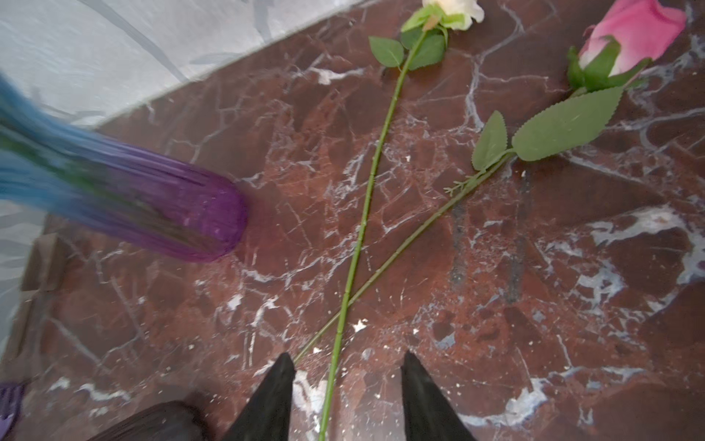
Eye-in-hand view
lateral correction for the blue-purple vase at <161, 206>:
left
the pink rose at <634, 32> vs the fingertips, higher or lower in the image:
higher
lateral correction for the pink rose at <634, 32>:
right
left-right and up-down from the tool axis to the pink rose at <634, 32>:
right by 20.8 centimeters and up by 12.0 centimeters
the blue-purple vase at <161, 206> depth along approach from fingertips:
15.9 centimeters
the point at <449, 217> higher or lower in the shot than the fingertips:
higher
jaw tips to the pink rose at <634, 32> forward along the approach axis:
14.9 centimeters
